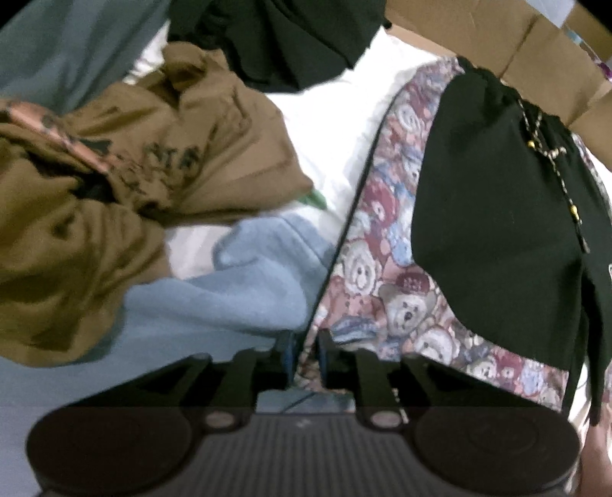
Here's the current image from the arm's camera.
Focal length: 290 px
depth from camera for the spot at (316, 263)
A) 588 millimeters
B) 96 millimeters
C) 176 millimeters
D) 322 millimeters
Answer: C
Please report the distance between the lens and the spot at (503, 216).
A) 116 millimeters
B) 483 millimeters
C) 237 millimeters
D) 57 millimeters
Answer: C
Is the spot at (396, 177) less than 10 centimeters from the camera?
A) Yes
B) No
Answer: B
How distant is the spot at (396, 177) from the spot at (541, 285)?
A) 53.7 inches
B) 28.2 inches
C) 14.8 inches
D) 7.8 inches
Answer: D
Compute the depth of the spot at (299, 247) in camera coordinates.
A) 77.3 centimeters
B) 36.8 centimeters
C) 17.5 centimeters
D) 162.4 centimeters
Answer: C
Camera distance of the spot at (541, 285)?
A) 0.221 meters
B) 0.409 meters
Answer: A
